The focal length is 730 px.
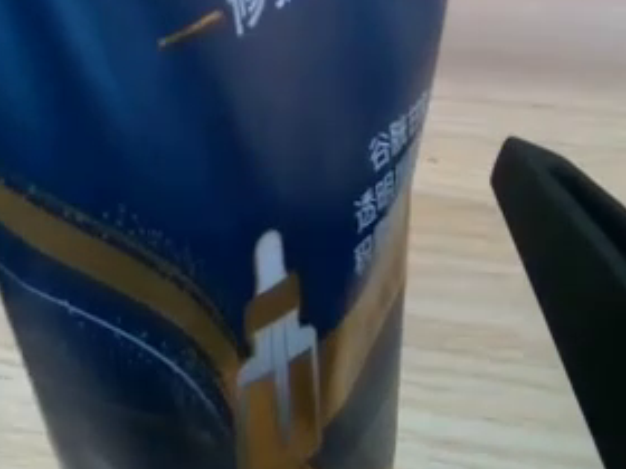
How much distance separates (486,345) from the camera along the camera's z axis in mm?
201

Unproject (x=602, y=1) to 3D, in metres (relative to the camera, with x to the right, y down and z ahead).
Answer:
(0.129, -0.107, 0.358)

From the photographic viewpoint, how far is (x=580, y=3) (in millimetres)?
356

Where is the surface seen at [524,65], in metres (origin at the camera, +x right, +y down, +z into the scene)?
(0.082, -0.068, 0.312)

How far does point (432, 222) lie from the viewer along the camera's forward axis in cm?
23.5

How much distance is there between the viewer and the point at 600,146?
0.272m

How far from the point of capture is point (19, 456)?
0.534 ft

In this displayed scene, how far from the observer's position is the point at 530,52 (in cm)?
32.0

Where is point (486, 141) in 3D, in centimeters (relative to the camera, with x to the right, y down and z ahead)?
(5.8, -3.2, 27.0)

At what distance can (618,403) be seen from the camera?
0.326ft

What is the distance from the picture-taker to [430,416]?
0.604 ft

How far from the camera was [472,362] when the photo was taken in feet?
0.644
